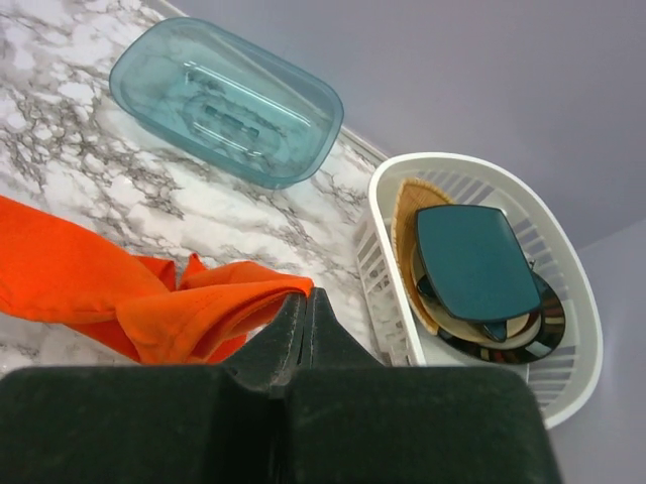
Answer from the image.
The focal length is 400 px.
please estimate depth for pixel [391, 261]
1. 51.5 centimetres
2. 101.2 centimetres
1

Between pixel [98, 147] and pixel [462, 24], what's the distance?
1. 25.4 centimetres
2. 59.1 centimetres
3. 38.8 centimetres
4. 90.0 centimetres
2

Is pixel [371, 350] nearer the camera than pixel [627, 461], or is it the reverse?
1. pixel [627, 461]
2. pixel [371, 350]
1

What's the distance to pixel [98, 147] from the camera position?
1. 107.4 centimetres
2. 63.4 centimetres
2

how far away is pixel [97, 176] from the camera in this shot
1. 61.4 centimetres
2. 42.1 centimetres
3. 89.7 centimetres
1

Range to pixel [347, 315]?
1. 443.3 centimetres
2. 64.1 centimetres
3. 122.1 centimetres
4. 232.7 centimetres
2

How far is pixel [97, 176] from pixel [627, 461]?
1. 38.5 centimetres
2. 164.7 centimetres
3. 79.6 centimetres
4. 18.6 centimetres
3

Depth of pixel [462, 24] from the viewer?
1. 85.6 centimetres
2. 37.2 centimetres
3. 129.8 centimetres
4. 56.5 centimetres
4

